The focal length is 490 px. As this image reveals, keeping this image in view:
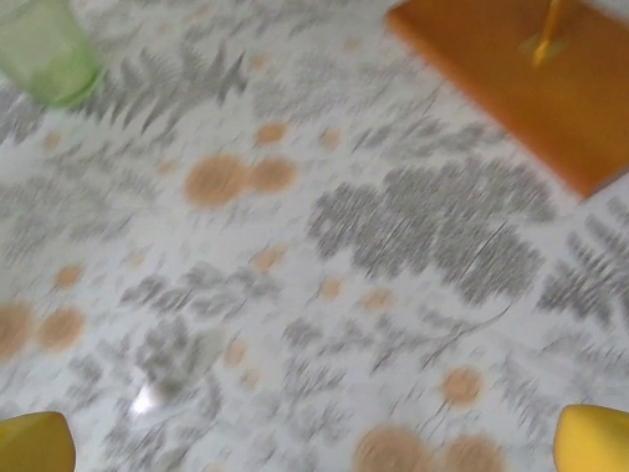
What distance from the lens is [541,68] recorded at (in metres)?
0.34

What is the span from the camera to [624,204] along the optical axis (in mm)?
300

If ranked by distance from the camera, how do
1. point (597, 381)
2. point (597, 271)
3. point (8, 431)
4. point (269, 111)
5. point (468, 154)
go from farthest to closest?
point (269, 111) → point (468, 154) → point (597, 271) → point (597, 381) → point (8, 431)

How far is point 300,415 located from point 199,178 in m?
0.18

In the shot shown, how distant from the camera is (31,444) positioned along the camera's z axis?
0.08m

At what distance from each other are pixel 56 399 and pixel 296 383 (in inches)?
5.78

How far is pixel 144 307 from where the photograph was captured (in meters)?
0.31

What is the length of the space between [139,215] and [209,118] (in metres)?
0.10

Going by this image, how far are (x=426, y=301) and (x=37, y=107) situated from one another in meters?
0.36

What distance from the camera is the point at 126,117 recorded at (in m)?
0.40

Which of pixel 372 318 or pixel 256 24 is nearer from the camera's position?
pixel 372 318

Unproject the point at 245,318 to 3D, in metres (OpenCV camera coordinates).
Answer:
(-0.042, 0.051, 0.296)

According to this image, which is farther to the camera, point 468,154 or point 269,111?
point 269,111

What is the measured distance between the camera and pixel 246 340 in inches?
11.37

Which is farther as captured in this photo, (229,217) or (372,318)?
(229,217)

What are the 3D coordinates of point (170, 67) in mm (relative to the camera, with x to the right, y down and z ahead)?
(-124, -145, 419)

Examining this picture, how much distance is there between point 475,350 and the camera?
0.27 meters

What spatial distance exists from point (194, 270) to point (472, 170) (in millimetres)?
196

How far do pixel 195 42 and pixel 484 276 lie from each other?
1.040 ft

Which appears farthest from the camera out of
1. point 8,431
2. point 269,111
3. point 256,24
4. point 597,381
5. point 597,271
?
point 256,24

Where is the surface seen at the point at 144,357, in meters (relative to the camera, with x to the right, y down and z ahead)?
(-0.104, 0.074, 0.292)

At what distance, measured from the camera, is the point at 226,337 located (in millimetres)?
292

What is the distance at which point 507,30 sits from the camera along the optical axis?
1.191 feet
